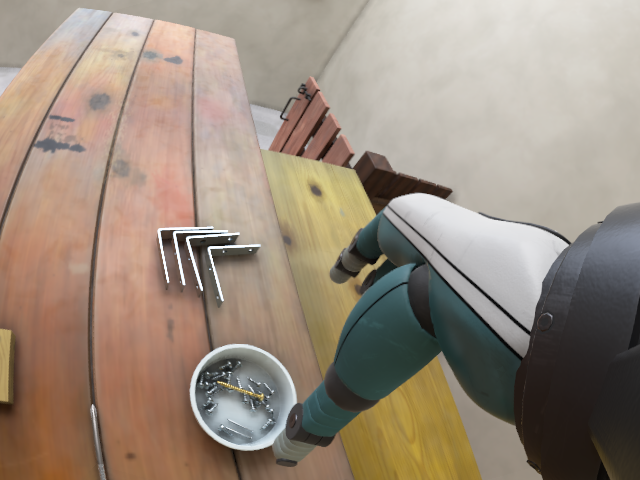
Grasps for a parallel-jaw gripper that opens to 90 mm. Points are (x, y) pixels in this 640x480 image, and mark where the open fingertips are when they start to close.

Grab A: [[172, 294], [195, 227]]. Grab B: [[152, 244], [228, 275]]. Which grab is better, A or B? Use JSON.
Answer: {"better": "A", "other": "blocked"}

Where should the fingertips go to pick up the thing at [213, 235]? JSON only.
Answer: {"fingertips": [[148, 254], [198, 257]]}

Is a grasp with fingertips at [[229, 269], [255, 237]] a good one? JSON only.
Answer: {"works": true}

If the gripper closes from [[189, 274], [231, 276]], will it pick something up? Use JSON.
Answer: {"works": false, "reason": "blocked"}

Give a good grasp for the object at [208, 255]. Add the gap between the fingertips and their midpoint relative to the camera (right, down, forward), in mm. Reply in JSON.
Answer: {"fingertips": [[197, 253], [221, 267]], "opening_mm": 30, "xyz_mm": [-119, 22, 341]}

